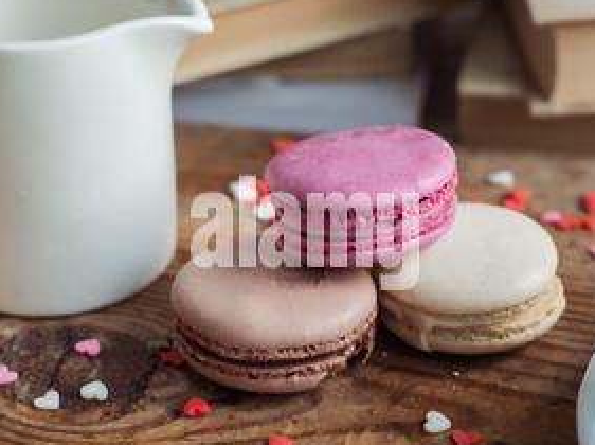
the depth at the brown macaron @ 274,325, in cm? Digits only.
52.7
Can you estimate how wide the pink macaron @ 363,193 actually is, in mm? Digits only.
43
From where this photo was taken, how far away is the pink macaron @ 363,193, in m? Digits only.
0.532
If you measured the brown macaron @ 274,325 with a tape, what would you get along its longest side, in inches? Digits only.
1.8
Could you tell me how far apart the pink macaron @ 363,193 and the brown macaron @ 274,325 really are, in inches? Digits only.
1.5
